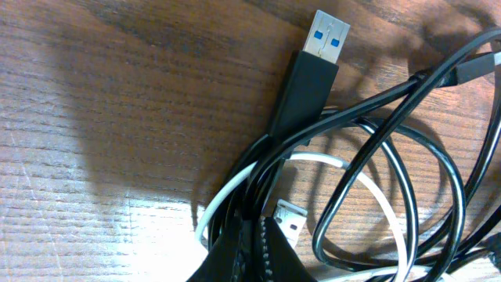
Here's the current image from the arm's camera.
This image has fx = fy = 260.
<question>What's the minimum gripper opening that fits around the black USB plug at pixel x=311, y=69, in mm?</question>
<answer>16 mm.</answer>
